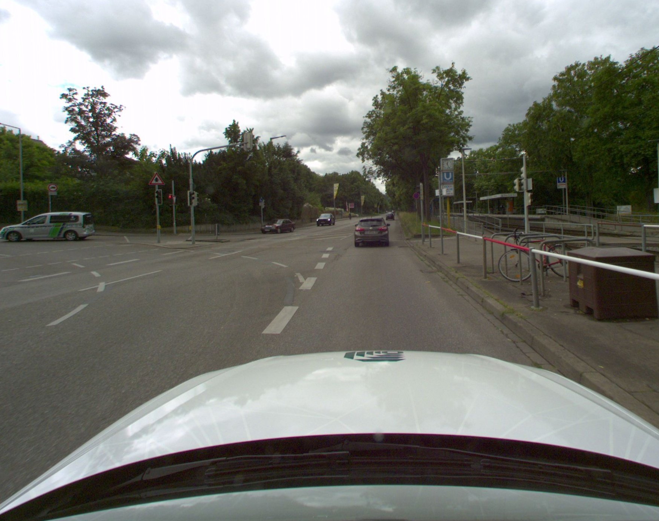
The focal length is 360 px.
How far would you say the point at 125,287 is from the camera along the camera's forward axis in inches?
368

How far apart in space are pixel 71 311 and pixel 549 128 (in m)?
39.0

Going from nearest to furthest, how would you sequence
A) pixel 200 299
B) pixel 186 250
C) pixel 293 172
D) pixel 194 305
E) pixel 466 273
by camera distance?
pixel 194 305 < pixel 200 299 < pixel 466 273 < pixel 186 250 < pixel 293 172

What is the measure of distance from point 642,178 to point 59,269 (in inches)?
1370

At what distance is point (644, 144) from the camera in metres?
20.6

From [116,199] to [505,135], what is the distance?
4737 cm

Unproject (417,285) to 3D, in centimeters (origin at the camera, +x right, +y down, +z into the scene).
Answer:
(200, 55, 802)

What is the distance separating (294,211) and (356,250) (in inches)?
1433

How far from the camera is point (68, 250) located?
65.9 ft

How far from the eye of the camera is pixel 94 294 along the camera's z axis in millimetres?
8680

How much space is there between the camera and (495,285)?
673 centimetres

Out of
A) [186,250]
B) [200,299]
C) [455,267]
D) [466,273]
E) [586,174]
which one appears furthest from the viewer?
[586,174]

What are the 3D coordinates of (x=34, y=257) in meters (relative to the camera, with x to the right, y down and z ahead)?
(-12.59, -0.24, 17.32)

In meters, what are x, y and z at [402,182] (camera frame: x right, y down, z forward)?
(10.27, -10.63, 48.36)

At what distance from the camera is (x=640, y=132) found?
66.6 ft

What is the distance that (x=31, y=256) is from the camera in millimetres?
17756

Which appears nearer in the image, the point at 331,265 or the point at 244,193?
the point at 331,265

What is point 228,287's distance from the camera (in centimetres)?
860

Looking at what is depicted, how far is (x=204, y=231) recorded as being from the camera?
33408 mm

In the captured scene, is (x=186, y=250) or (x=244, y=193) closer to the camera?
(x=186, y=250)

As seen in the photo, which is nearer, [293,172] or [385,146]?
[385,146]

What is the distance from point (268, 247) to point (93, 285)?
1016cm

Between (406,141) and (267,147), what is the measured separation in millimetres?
26174
